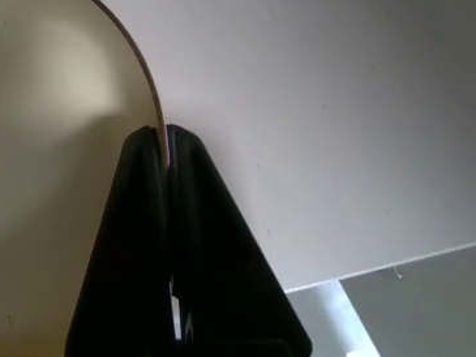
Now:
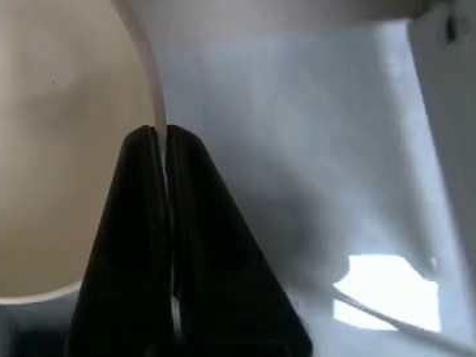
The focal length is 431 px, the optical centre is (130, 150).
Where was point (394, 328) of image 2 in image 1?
out of view
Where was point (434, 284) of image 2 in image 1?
out of view
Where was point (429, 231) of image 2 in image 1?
out of view
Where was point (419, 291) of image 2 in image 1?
out of view
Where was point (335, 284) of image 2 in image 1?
out of view
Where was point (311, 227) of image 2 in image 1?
out of view
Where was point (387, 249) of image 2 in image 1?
out of view
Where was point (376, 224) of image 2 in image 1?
out of view
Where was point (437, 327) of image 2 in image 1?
out of view
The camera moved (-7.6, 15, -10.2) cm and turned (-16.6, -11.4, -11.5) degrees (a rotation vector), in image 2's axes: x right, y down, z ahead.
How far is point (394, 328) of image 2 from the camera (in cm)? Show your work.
Same point in image 1: out of view, so can't triangulate
Depth ≈ 65.3 cm
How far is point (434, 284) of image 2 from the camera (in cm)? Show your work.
Same point in image 1: out of view, so can't triangulate
Depth ≈ 63.2 cm
